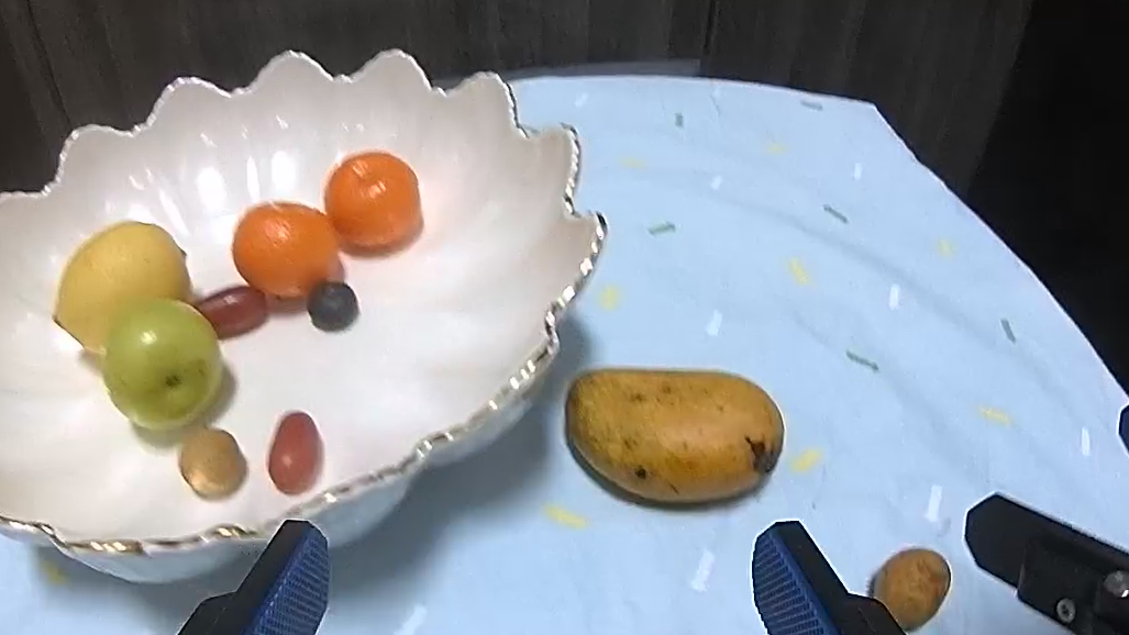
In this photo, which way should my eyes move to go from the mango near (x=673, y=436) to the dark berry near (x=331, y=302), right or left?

left

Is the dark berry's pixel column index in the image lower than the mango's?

yes

